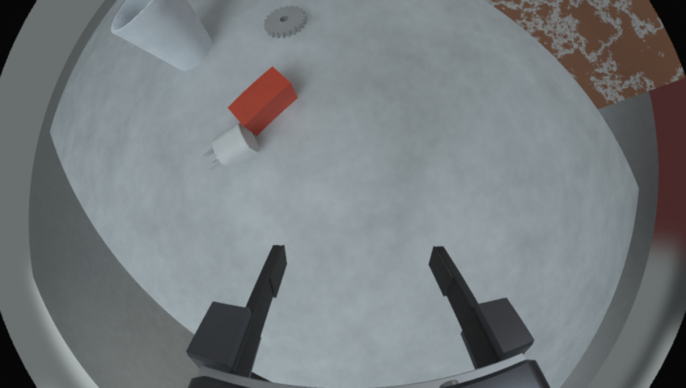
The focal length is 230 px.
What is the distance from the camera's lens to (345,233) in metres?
0.18

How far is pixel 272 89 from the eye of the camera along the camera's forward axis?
0.512 feet

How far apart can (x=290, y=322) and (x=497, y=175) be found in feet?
0.79

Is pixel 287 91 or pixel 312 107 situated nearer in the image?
pixel 287 91

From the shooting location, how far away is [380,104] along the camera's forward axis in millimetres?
184

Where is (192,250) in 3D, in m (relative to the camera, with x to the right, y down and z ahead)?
(-0.148, 0.056, 0.183)

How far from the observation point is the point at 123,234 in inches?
7.27

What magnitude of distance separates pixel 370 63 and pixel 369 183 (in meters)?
0.11

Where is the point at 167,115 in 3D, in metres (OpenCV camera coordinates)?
(-0.194, -0.087, 0.186)

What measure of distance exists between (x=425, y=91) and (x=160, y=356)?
1977 mm

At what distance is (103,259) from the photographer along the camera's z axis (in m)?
0.93

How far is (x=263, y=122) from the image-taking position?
6.86 inches

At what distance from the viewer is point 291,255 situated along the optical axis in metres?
0.18

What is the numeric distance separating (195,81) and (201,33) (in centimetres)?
5.4

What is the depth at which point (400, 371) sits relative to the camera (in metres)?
0.18

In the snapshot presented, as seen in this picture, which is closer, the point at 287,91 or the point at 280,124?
the point at 287,91

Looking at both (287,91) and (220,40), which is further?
(220,40)

